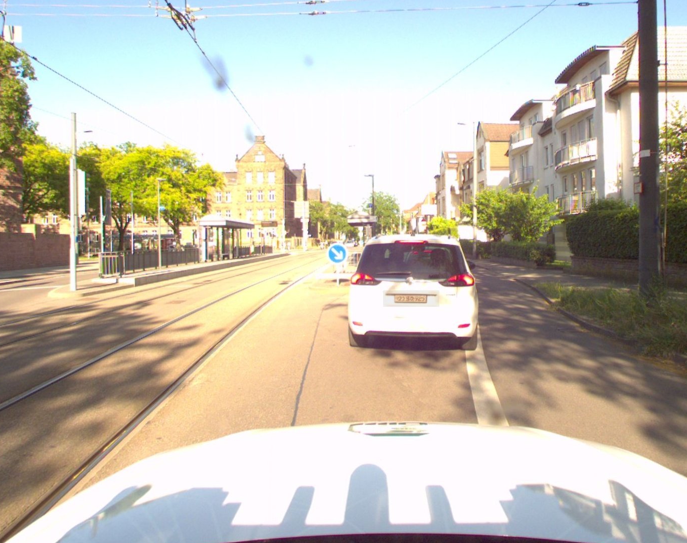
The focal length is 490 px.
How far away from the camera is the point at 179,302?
13371mm

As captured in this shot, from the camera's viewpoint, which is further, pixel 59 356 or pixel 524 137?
pixel 524 137

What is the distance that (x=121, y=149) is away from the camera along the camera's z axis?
60.0 meters

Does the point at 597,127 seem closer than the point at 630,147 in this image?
No

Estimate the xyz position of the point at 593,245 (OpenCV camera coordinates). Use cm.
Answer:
(893, -92, 1657)

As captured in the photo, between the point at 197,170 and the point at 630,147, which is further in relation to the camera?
the point at 197,170

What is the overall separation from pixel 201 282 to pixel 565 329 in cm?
1447

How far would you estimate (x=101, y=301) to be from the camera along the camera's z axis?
14232 millimetres

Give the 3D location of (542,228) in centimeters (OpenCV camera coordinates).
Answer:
(1175, -249, 2742)

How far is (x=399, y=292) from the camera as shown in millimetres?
6452

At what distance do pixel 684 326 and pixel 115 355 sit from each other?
7.33 meters

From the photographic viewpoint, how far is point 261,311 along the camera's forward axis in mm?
11031

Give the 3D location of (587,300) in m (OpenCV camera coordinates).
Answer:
(5.14, 0.60, 9.83)

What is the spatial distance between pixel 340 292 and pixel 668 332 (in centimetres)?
977

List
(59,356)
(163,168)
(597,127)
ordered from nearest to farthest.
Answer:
(59,356), (597,127), (163,168)

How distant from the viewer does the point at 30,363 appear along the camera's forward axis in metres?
6.82

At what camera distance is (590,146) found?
24321mm

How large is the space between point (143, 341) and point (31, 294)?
9.83 metres

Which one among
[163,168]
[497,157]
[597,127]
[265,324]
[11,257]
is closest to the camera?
[265,324]

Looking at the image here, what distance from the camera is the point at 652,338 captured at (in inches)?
242

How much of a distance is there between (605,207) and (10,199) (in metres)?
42.3

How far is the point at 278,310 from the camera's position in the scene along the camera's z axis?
36.2ft

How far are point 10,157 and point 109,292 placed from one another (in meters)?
26.6
